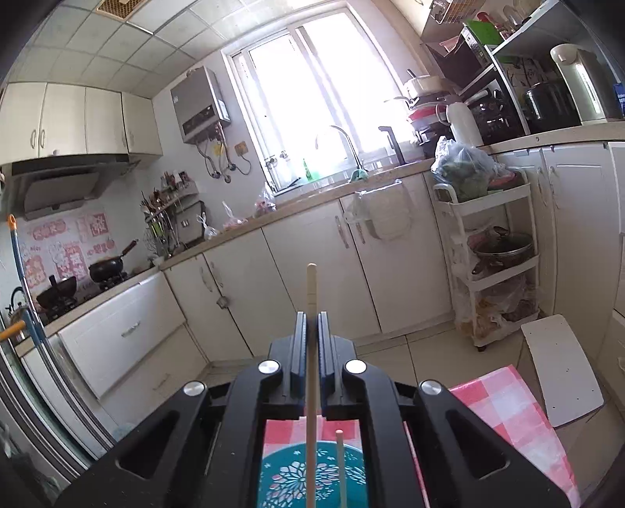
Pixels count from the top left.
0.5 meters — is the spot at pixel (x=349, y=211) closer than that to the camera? nope
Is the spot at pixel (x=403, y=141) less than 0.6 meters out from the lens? nope
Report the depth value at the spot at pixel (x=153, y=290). 1.16 meters
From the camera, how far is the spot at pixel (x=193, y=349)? 1.35 meters
